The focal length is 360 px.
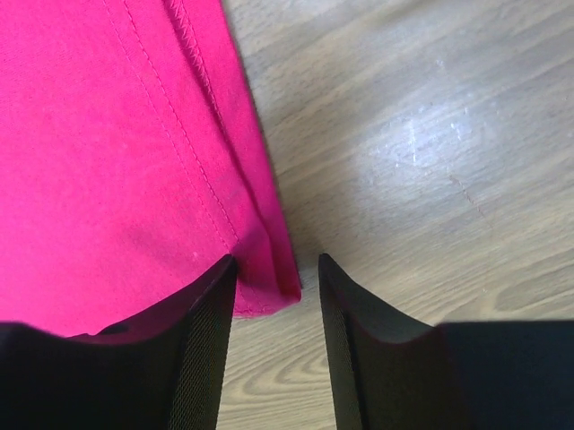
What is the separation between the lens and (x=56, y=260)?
0.523 feet

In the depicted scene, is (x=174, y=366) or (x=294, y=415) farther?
(x=294, y=415)

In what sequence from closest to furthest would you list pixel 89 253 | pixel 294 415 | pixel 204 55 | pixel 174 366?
pixel 174 366 < pixel 204 55 < pixel 89 253 < pixel 294 415

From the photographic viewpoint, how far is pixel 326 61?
11.9 centimetres

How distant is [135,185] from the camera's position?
0.466 ft

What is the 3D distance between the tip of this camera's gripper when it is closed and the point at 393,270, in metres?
0.050

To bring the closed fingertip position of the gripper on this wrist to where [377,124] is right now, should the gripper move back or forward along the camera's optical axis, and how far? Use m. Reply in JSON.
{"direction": "back", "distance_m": 0.022}

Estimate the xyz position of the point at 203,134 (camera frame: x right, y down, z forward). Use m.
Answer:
(-0.032, -0.031, 0.132)

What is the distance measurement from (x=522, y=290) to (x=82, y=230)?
19.2 centimetres

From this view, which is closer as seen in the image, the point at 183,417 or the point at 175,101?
the point at 183,417

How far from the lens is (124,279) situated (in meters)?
0.162

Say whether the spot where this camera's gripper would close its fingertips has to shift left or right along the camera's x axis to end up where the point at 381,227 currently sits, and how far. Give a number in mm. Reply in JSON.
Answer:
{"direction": "right", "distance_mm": 43}

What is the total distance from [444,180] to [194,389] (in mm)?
110

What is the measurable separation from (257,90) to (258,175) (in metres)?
0.031

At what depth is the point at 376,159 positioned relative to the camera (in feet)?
0.434

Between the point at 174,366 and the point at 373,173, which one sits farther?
the point at 373,173

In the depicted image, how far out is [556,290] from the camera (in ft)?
0.499

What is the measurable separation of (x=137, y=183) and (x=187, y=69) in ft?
0.162

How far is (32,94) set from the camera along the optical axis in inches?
5.07

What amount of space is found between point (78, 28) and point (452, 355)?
14.4 cm

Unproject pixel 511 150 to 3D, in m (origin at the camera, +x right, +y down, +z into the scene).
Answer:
(0.081, -0.024, 0.128)

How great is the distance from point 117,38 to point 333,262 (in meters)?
0.109

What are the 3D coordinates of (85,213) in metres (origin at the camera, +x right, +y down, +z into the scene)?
(-0.086, -0.002, 0.149)

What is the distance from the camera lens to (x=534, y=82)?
0.118 m

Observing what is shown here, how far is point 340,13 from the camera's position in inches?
4.47

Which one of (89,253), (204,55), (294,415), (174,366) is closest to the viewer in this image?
(174,366)

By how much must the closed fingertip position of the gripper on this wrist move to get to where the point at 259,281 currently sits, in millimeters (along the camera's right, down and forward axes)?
(-7, 9, 5)
